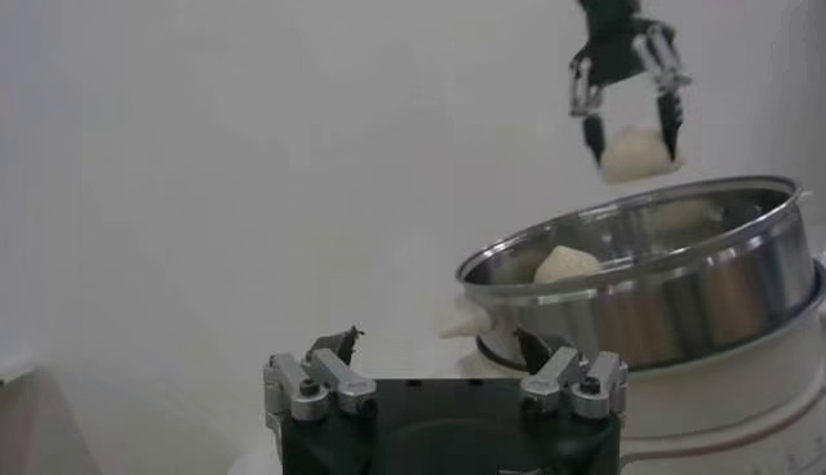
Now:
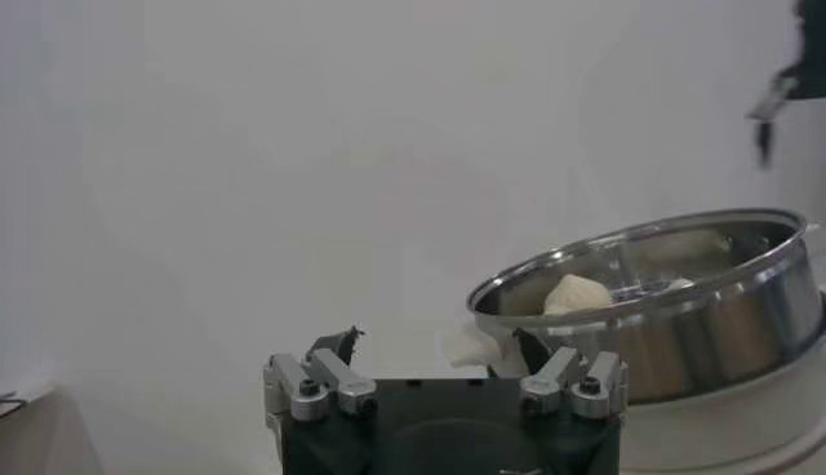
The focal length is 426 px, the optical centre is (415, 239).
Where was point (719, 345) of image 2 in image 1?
[711, 310]
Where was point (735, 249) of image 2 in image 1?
[727, 218]
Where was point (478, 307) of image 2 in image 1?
[467, 278]
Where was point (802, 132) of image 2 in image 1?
[795, 103]
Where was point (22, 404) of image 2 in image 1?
[0, 384]
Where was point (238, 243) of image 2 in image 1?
[222, 218]
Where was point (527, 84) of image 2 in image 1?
[518, 53]
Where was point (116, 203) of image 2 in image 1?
[94, 177]
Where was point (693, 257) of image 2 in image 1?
[685, 227]
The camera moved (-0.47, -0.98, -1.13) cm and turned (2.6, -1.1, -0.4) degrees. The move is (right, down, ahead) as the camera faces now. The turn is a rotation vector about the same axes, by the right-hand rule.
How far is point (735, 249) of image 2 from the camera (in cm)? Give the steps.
Same point in image 1: (727, 218)
Lens distortion: small
Corrected for the turn = (727, 218) rotated by (-2.6, 1.1, 0.4) degrees = (739, 239)
Shift in y = 239 − 249 = -10 px
Pixels from centre = 239 − 239 = 0 px
Depth = (focal length × move down − pixels from centre × move ahead) ÷ shift = (426 × (-0.98) − 0 × (-1.13)) ÷ (-10) = (-417.48 − 0) ÷ (-10) = -417.48 ÷ (-10) = 41.7 cm
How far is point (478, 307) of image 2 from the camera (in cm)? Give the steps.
Same point in image 1: (467, 278)
Lens distortion: small
Corrected for the turn = (467, 278) rotated by (-2.6, 1.1, 0.4) degrees = (475, 298)
Shift in y = 298 − 307 = -9 px, too small to triangulate
Estimated depth ≈ 43.7 cm
